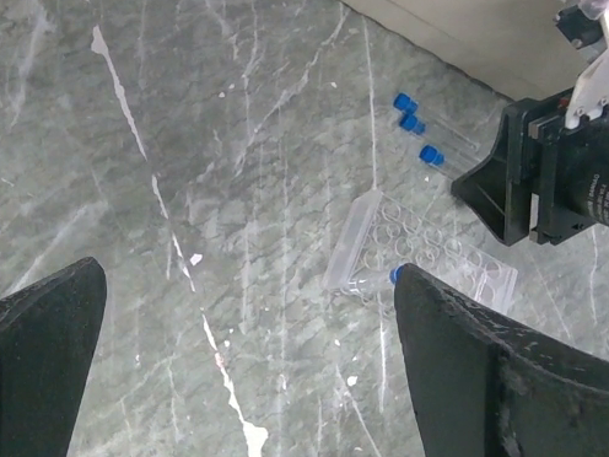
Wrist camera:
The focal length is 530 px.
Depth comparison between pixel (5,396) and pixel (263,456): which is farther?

pixel (263,456)

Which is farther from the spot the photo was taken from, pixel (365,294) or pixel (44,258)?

pixel (365,294)

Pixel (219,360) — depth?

35.3 centimeters

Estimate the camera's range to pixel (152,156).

35.7 centimeters

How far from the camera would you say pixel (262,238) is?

37.8 centimeters

